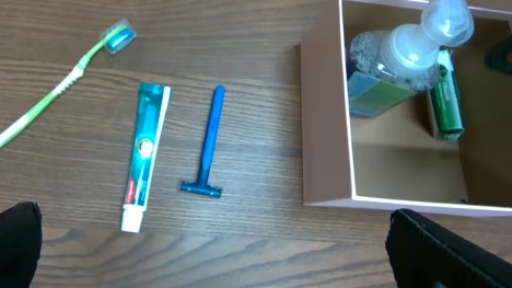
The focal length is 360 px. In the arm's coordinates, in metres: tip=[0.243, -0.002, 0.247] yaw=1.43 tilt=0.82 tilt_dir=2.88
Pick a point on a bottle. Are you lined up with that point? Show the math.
Bottle: at (392, 56)
Where the gripper would land, going straight down: (178, 225)
Offset right in the picture ~ 0.162 m
Offset up in the picture ~ 0.130 m
Picture right, in the arm's axes = (cos(yaw), sin(yaw)) = (cos(1.43), sin(1.43)) = (0.140, 0.990)
Picture up, in the arm's axes = (-sin(yaw), cos(yaw)) = (-0.990, 0.140)
Move = offset right * picture right + offset up * picture up = 0.162 * (0.140, 0.990) + 0.130 * (-0.990, 0.140) = (-0.106, 0.179) m
New position = tip + move = (0.243, -0.002) + (-0.106, 0.179) = (0.137, 0.177) m
Distance to move = sqrt((-0.106)**2 + 0.179**2) = 0.208 m
Lined up (within 0.02 m)? 0.208 >= 0.02, so no
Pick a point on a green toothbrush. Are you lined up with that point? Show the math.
Green toothbrush: at (119, 34)
Where the gripper would land, going straight down: (178, 225)
Offset right in the picture ~ -0.072 m
Offset up in the picture ~ 0.191 m
Picture right, in the arm's axes = (cos(yaw), sin(yaw)) = (cos(1.43), sin(1.43)) = (0.140, 0.990)
Picture up, in the arm's axes = (-sin(yaw), cos(yaw)) = (-0.990, 0.140)
Move = offset right * picture right + offset up * picture up = -0.072 * (0.140, 0.990) + 0.191 * (-0.990, 0.140) = (-0.199, -0.045) m
New position = tip + move = (0.243, -0.002) + (-0.199, -0.045) = (0.044, -0.047) m
Distance to move = sqrt((-0.199)**2 + (-0.045)**2) = 0.204 m
Lined up (within 0.02 m)? 0.204 >= 0.02, so no
